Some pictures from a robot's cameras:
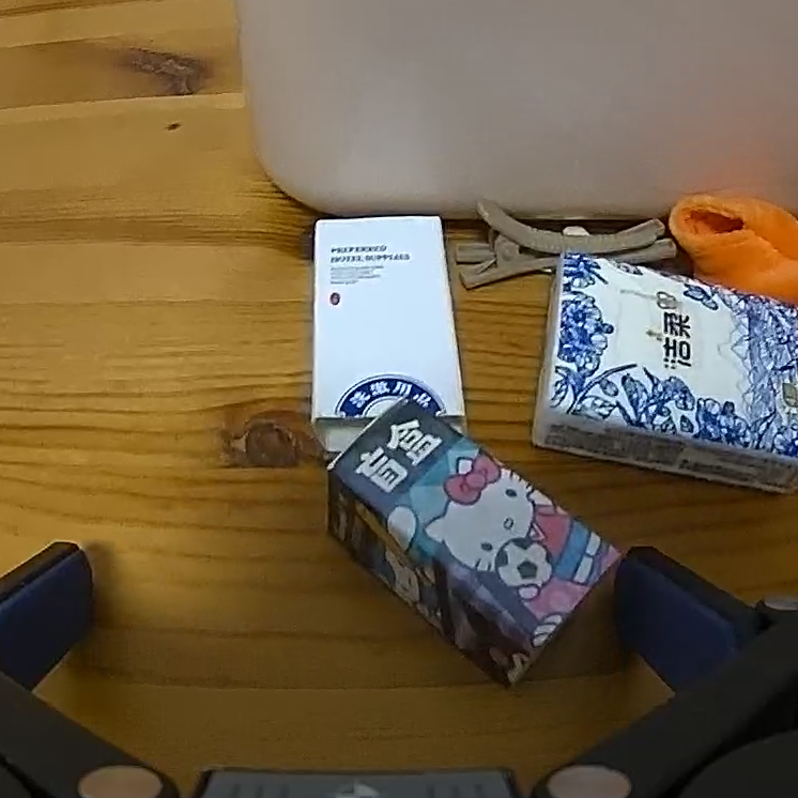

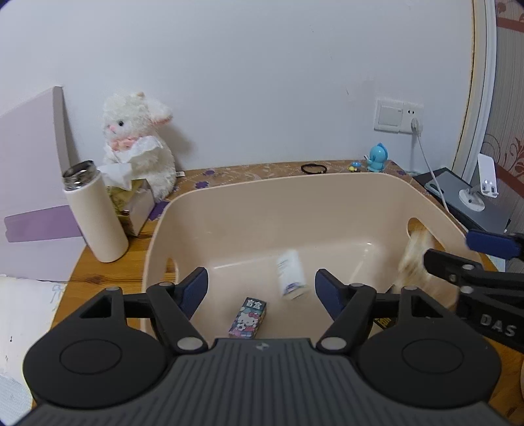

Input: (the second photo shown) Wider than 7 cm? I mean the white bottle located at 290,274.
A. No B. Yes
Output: A. No
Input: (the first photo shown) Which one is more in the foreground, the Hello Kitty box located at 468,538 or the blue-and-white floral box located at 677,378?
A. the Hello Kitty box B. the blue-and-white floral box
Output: A. the Hello Kitty box
